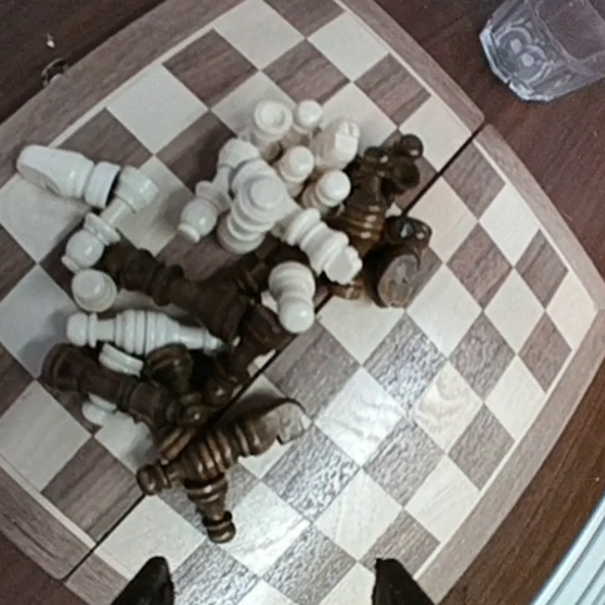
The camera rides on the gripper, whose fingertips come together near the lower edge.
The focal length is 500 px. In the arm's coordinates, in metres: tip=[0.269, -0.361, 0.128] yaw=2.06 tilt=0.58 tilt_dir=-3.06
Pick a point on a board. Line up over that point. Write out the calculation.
Board: at (439, 402)
Where the gripper would land: (218, 497)
Offset right in the picture ≈ 0.099 m
Offset up in the picture ≈ 0.031 m
Picture right, in the arm's axes = (cos(yaw), sin(yaw)) = (cos(2.06), sin(2.06)) = (-0.470, 0.883)
Picture up, in the arm's axes = (-sin(yaw), cos(yaw)) = (-0.883, -0.470)
Move = offset right · picture right + offset up · picture up = 0.099 · (-0.470, 0.883) + 0.031 · (-0.883, -0.470) = (-0.074, 0.073) m
Target = tip + move = (0.269, -0.361) + (-0.074, 0.073) = (0.195, -0.288) m
Length of the move = √((-0.074)² + 0.073²) = 0.104 m
Lined up before the move (within 0.02 m)? 0.104 ≥ 0.02, so no
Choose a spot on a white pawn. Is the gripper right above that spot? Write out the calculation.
White pawn: at (72, 176)
Where the gripper would land: (218, 497)
Offset right in the picture ≈ -0.054 m
Offset up in the picture ≈ 0.111 m
Picture right, in the arm's axes = (cos(yaw), sin(yaw)) = (cos(2.06), sin(2.06)) = (-0.470, 0.883)
Picture up, in the arm's axes = (-sin(yaw), cos(yaw)) = (-0.883, -0.470)
Move = offset right · picture right + offset up · picture up = -0.054 · (-0.470, 0.883) + 0.111 · (-0.883, -0.470) = (-0.073, -0.100) m
Target = tip + move = (0.269, -0.361) + (-0.073, -0.100) = (0.196, -0.461) m
Length of the move = √((-0.073)² + (-0.100)²) = 0.124 m
Lined up (within 0.02 m)? 0.124 ≥ 0.02, so no
